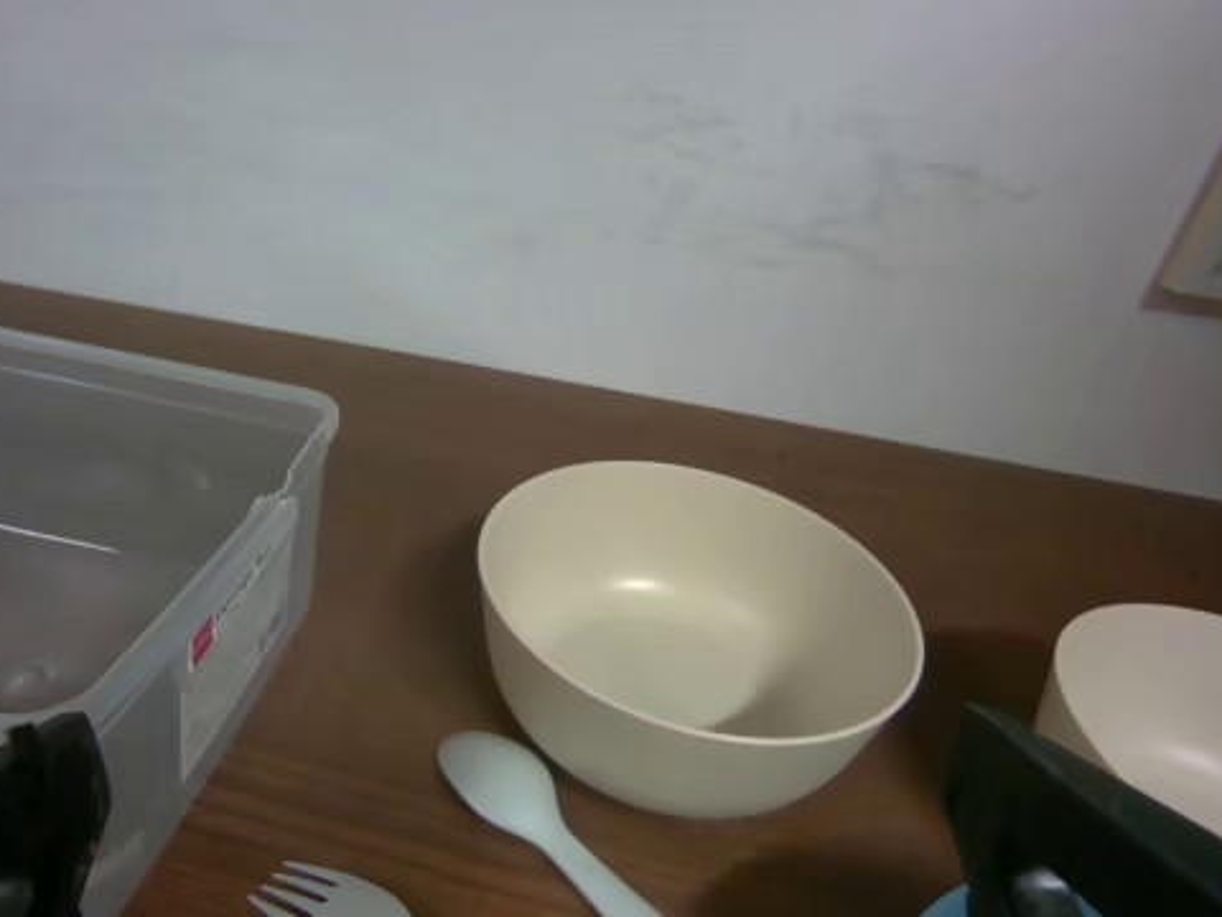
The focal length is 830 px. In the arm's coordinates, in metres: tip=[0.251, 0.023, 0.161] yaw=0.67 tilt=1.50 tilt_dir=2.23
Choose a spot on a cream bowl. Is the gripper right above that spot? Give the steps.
Cream bowl: pixel (706, 645)
Spot straight below the gripper: below the picture
Offset right in the picture ≈ 0.113 m
Offset up in the picture ≈ 0.224 m
Picture right, in the arm's axes = (cos(yaw), sin(yaw)) = (cos(0.67), sin(0.67)) = (0.784, 0.621)
Picture up, in the arm's axes = (-sin(yaw), cos(yaw)) = (-0.621, 0.784)
Move = offset right * picture right + offset up * picture up = 0.113 * (0.784, 0.621) + 0.224 * (-0.621, 0.784) = (-0.051, 0.246) m
Target = tip + move = (0.251, 0.023) + (-0.051, 0.246) = (0.200, 0.269) m
Length of the move = sqrt((-0.051)^2 + 0.246^2) = 0.251 m
Lined up (within 0.02 m)? 0.251 >= 0.02, so no
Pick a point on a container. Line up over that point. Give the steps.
Container: pixel (11, 508)
Spot straight below the gripper: below the picture
Offset right in the picture ≈ -0.212 m
Offset up in the picture ≈ 0.254 m
Picture right, in the arm's axes = (cos(yaw), sin(yaw)) = (cos(0.67), sin(0.67)) = (0.784, 0.621)
Picture up, in the arm's axes = (-sin(yaw), cos(yaw)) = (-0.621, 0.784)
Move = offset right * picture right + offset up * picture up = -0.212 * (0.784, 0.621) + 0.254 * (-0.621, 0.784) = (-0.324, 0.067) m
Target = tip + move = (0.251, 0.023) + (-0.324, 0.067) = (-0.073, 0.090) m
Length of the move = sqrt((-0.324)^2 + 0.067^2) = 0.331 m
Lined up to begin with (within 0.02 m)? 0.331 >= 0.02, so no
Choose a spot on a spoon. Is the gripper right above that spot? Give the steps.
Spoon: pixel (497, 775)
Spot straight below the gripper: below the picture
Offset right in the picture ≈ 0.018 m
Offset up in the picture ≈ 0.137 m
Picture right, in the arm's axes = (cos(yaw), sin(yaw)) = (cos(0.67), sin(0.67)) = (0.784, 0.621)
Picture up, in the arm's axes = (-sin(yaw), cos(yaw)) = (-0.621, 0.784)
Move = offset right * picture right + offset up * picture up = 0.018 * (0.784, 0.621) + 0.137 * (-0.621, 0.784) = (-0.071, 0.119) m
Target = tip + move = (0.251, 0.023) + (-0.071, 0.119) = (0.180, 0.142) m
Length of the move = sqrt((-0.071)^2 + 0.119^2) = 0.139 m
Lined up (within 0.02 m)? 0.139 >= 0.02, so no
